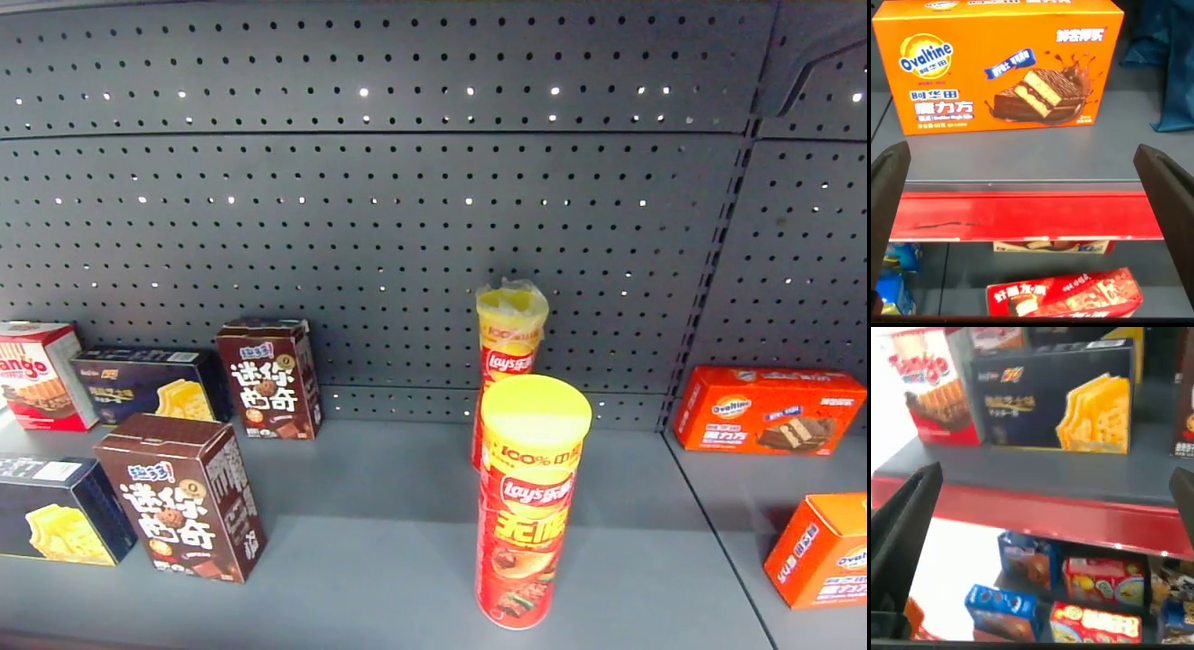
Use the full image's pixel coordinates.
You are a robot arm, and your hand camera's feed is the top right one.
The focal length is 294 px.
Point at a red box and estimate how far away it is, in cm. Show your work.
Pixel: (1067, 294)
Edge pixels: (989, 310), (1140, 290)
Apparent size = sqrt((1140 - 989)^2 + (310 - 290)^2) = 152 px
Actual size: about 25.8 cm
Distance = focal length * actual size / apparent size = 294 * 25.8 / 152 = 49.9 cm
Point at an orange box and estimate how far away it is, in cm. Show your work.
Pixel: (996, 62)
Edge pixels: (884, 68), (1109, 68)
Apparent size = 1109 - 884 = 225 px
Actual size: about 18.6 cm
Distance = focal length * actual size / apparent size = 294 * 18.6 / 225 = 24.3 cm
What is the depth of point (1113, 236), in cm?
24.6
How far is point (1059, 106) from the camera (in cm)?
27.5
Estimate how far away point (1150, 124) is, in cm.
29.3
